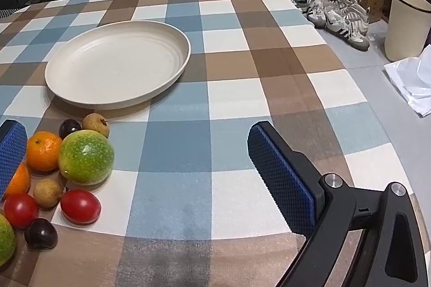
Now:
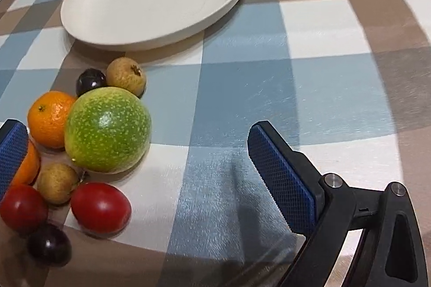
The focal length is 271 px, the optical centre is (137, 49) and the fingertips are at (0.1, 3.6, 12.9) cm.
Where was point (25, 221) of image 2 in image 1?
[23, 217]
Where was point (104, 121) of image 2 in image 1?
[87, 148]
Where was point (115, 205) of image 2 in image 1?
[92, 203]
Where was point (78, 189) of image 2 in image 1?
[63, 196]
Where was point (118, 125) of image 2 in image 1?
[96, 151]
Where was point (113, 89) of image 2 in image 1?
[91, 131]
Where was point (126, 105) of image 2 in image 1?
[101, 140]
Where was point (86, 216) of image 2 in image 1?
[71, 210]
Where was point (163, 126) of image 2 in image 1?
[121, 158]
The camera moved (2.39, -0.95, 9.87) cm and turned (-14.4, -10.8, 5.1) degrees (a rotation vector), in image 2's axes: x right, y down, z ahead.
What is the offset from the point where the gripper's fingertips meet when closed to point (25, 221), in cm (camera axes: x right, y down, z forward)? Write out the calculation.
Same point in image 1: (23, 217)
Lens distortion: large, but it has little effect on this depth
Corrected for the turn = (23, 217) rotated by (14.4, 10.8, -5.1) degrees = (98, 134)
Parallax in y = 134 − 221 = -87 px
Pixels from centre = 134 − 49 = 85 px
Depth = (focal length × move down − pixels from centre × move ahead) / parallax = (271 × (-0.95) − 85 × 9.87) / (-87) = (-257.45 − 838.95) / (-87) = -1096.4 / (-87) = 12.6 cm
Right of the camera ≈ -6.7 cm
Down from the camera ≈ 10.3 cm
Offset = (right, down, depth) − fingertips = (-6.7, 10.3, 12.6) − (0.1, 3.6, 12.9) = (-6.8, 6.7, -0.3) cm
Between the fingers? no
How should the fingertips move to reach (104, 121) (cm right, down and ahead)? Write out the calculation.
Same point in image 1: (87, 148)
Lens distortion: too large to triangulate
Estimated depth ≈ 14.4 cm
Right of the camera ≈ -1.8 cm
Down from the camera ≈ 4.0 cm
Offset = (right, down, depth) − fingertips = (-1.8, 4.0, 14.4) − (0.1, 3.6, 12.9) = (-1.9, 0.4, 1.5) cm
Between the fingers? maybe
